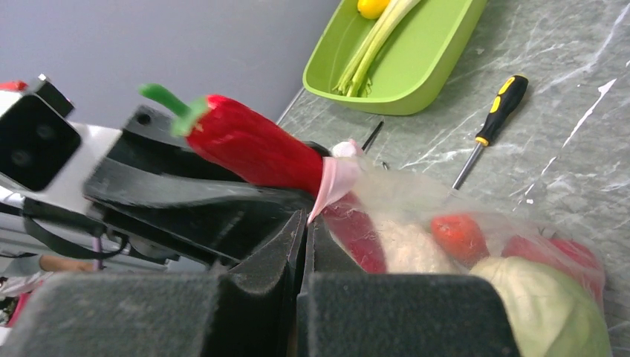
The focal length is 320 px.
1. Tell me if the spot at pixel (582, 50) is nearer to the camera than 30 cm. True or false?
false
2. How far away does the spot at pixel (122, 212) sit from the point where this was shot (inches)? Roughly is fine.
7 in
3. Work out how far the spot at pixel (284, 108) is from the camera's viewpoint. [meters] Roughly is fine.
0.81 m
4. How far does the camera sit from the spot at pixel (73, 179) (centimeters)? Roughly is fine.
18 cm
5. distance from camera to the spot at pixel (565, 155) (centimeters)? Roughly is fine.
38 cm
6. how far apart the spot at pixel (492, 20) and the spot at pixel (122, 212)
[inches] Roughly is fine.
23 in
